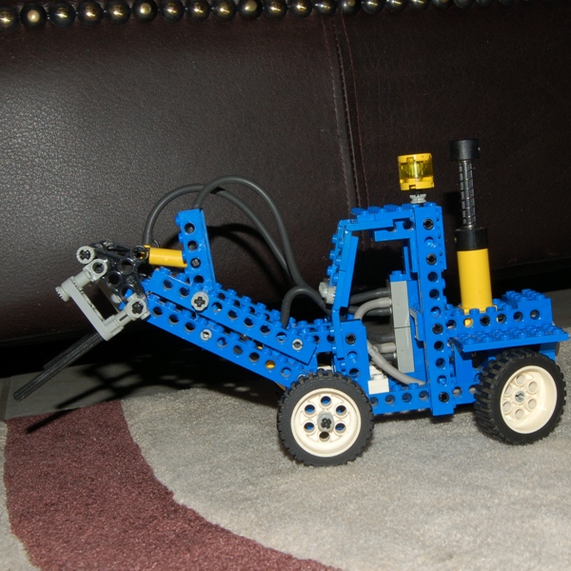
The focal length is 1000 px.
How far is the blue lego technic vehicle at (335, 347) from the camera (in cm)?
47.5
